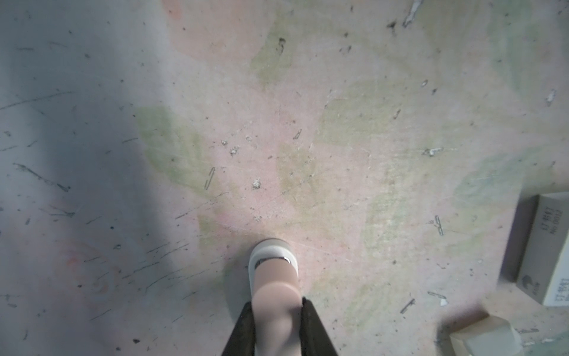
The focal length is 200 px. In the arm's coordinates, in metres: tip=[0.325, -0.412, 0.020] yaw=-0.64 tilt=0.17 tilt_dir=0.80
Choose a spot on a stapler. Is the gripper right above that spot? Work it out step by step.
Stapler: pixel (274, 270)
Going straight down, the gripper lands at: (275, 309)
Offset right in the image ≈ -0.001 m
Offset up in the image ≈ 0.018 m
Image right, in the arm's axes = (cos(yaw), sin(yaw)) = (cos(-0.64), sin(-0.64)) = (0.802, -0.597)
Image up, in the arm's axes = (-sin(yaw), cos(yaw)) = (0.597, 0.802)
Move = offset right × image right + offset up × image up = -0.001 × (0.802, -0.597) + 0.018 × (0.597, 0.802) = (0.010, 0.015) m
Goal = tip + move = (0.325, -0.412) + (0.010, 0.015) = (0.335, -0.397) m
Distance to move = √(0.010² + 0.015²) = 0.018 m
Lined up (within 0.02 m)? 0.018 < 0.02, so yes
